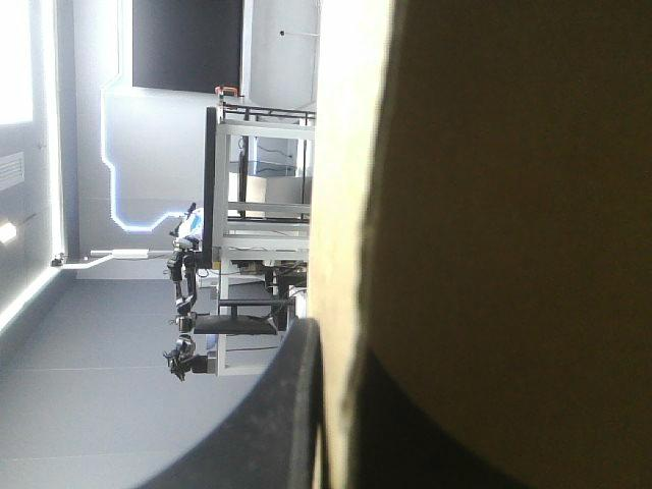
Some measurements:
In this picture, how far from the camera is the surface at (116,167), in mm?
Approximately 4540 millimetres.
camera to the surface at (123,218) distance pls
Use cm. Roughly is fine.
465 centimetres, roughly.
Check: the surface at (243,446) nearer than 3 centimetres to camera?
No.
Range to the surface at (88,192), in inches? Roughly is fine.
That's 181 inches.
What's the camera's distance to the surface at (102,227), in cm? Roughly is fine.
It's roughly 468 centimetres from the lens.
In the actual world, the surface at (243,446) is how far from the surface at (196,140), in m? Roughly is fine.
My estimate is 4.68 metres.
